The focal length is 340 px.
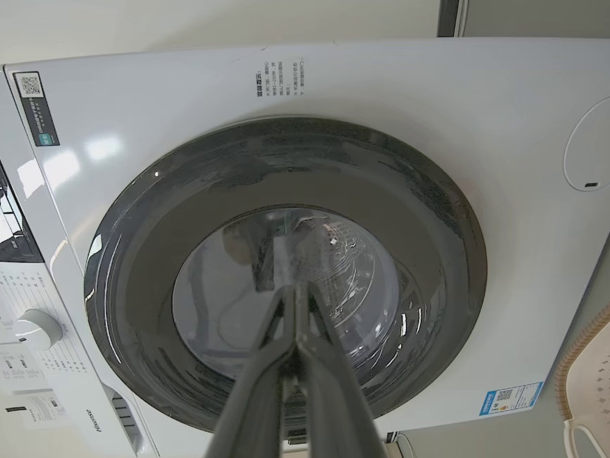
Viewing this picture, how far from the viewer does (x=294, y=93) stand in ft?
1.147

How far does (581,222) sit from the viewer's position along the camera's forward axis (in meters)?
0.461

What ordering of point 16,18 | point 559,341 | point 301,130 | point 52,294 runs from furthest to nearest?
point 16,18, point 559,341, point 52,294, point 301,130

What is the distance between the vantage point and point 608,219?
461 millimetres

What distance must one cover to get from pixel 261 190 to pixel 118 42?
67.2cm

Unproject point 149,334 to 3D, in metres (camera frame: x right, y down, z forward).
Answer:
(-0.193, 0.130, 0.404)

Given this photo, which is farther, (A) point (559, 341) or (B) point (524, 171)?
(A) point (559, 341)

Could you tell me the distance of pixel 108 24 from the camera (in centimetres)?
75.6

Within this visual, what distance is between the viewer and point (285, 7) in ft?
2.637

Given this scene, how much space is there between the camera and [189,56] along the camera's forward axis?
32.8 centimetres

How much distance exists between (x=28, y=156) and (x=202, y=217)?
189 millimetres

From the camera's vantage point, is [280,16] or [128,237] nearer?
[128,237]

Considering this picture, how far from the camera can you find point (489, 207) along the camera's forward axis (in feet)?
1.410

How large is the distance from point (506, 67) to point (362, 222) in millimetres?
211

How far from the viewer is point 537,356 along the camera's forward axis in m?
0.527

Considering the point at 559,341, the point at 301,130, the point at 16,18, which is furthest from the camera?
the point at 16,18

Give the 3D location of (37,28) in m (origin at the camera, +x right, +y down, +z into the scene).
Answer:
(-0.581, -0.437, 0.736)

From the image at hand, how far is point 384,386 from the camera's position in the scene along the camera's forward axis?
49.1 centimetres

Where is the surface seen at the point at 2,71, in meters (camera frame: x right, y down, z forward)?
(-0.280, -0.147, 0.309)

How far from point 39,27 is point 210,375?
32.60 inches

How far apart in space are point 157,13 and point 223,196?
2.118 ft

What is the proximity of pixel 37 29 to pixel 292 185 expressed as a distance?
0.789 m
